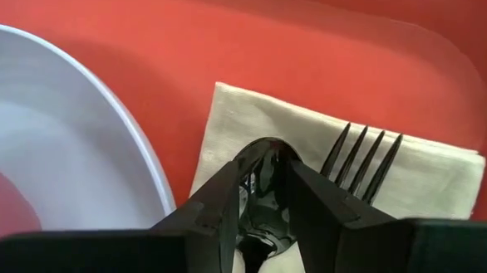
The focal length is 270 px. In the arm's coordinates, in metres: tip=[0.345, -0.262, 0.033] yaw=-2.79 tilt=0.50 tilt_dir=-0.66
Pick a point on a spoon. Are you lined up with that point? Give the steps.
Spoon: pixel (258, 203)
Spot straight below the gripper: (259, 171)
Gap right in the picture ≈ -0.002 m
Gap up in the picture ≈ -0.014 m
Picture right, in the arm's axes = (cos(yaw), sin(yaw)) = (cos(-2.79), sin(-2.79)) = (-0.939, -0.344)
Picture up, in the arm's axes = (-sin(yaw), cos(yaw)) = (0.344, -0.939)
Move = gap right × picture right + gap up × picture up = -0.002 × (-0.939, -0.344) + (-0.014) × (0.344, -0.939) = (-0.003, 0.014) m
Target = tip + move = (0.345, -0.262) + (-0.003, 0.014) = (0.342, -0.248) m
Distance to move = √((-0.003)² + 0.014²) = 0.014 m
Lined up (within 0.02 m)? 0.014 < 0.02, so yes
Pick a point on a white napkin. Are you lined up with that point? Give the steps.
White napkin: pixel (239, 133)
Spot straight below the gripper: (259, 171)
Gap right in the picture ≈ -0.012 m
Gap up in the picture ≈ 0.016 m
Picture right, in the arm's axes = (cos(yaw), sin(yaw)) = (cos(-2.79), sin(-2.79)) = (-0.939, -0.344)
Picture up, in the arm's axes = (-sin(yaw), cos(yaw)) = (0.344, -0.939)
Move = gap right × picture right + gap up × picture up = -0.012 × (-0.939, -0.344) + 0.016 × (0.344, -0.939) = (0.017, -0.011) m
Target = tip + move = (0.345, -0.262) + (0.017, -0.011) = (0.362, -0.273) m
Distance to move = √(0.017² + (-0.011)²) = 0.02025 m
Lined up (within 0.02 m)? 0.02025 ≥ 0.02, so no
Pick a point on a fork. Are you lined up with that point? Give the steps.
Fork: pixel (371, 159)
Spot straight below the gripper: (259, 171)
Gap right in the picture ≈ 0.044 m
Gap up in the picture ≈ 0.004 m
Picture right, in the arm's axes = (cos(yaw), sin(yaw)) = (cos(-2.79), sin(-2.79)) = (-0.939, -0.344)
Picture up, in the arm's axes = (-sin(yaw), cos(yaw)) = (0.344, -0.939)
Move = gap right × picture right + gap up × picture up = 0.044 × (-0.939, -0.344) + 0.004 × (0.344, -0.939) = (-0.040, -0.019) m
Target = tip + move = (0.345, -0.262) + (-0.040, -0.019) = (0.305, -0.281) m
Distance to move = √((-0.040)² + (-0.019)²) = 0.044 m
Lined up (within 0.02 m)? 0.044 ≥ 0.02, so no
